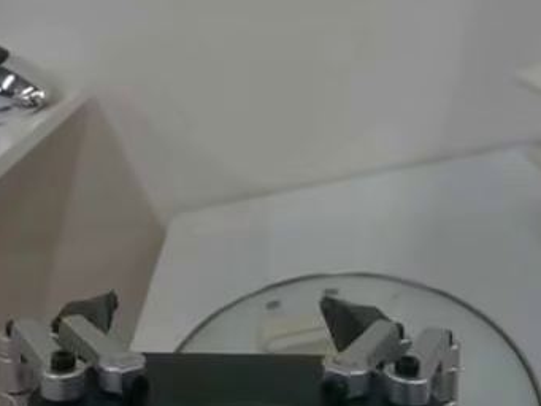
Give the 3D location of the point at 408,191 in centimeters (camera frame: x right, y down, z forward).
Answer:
(16.4, -1.5, 65.8)

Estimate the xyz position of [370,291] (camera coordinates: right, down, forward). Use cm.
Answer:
(8.8, 7.9, 49.4)

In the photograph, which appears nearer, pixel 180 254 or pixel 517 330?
pixel 517 330

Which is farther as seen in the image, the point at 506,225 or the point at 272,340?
the point at 506,225

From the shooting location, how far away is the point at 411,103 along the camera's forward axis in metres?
0.688

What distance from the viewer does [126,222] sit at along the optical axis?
0.754 meters

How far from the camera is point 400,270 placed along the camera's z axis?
527 mm

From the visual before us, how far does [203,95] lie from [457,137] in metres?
0.333

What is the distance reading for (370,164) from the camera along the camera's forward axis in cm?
72.0

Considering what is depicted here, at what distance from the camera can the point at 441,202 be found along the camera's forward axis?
621 mm

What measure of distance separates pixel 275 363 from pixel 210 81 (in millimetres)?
543

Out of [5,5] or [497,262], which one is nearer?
[497,262]

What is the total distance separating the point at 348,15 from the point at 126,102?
0.997ft

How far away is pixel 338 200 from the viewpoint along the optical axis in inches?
26.47

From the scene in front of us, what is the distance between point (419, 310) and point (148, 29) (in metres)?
0.450

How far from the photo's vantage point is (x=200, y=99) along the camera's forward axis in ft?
2.225

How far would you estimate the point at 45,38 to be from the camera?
2.090 ft
